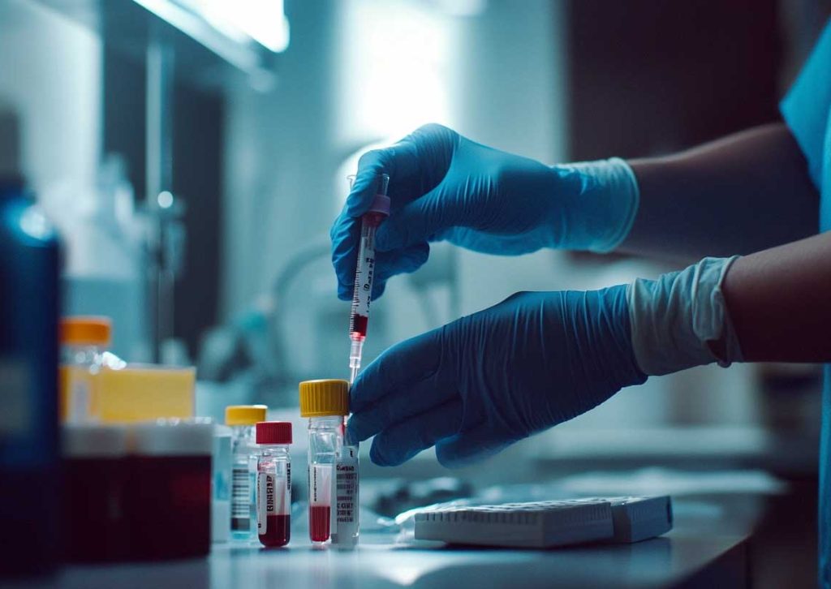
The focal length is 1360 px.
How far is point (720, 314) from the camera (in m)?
0.73
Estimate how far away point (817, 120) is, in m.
0.98
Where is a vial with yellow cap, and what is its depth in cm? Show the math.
Position in the image: (330, 462)
Edge pixels: (323, 381), (337, 546)
Size in the image = √((337 - 323)² + (546 - 381)²) = 166 px
Physical size ≈ 9.2 cm
Depth = focal length · physical size / size in the image = 1360 · 9.2 / 166 = 75.4 cm
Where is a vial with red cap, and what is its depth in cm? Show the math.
Position in the image: (273, 483)
Edge pixels: (273, 421), (273, 546)
Size in the image = 546 - 421 = 125 px
Physical size ≈ 6.9 cm
Depth = focal length · physical size / size in the image = 1360 · 6.9 / 125 = 75.1 cm
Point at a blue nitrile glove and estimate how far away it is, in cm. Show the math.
Position in the image: (480, 204)
Edge pixels: (340, 214), (636, 195)
Size in the image = √((636 - 340)² + (214 - 195)²) = 297 px
Physical size ≈ 19.8 cm
Depth = focal length · physical size / size in the image = 1360 · 19.8 / 297 = 90.7 cm
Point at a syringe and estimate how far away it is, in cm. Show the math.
Position in the image: (366, 273)
Edge pixels: (349, 381), (382, 174)
Size in the image = √((382 - 349)² + (381 - 174)²) = 210 px
Physical size ≈ 12.7 cm
Depth = focal length · physical size / size in the image = 1360 · 12.7 / 210 = 82.2 cm
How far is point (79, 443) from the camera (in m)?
0.65
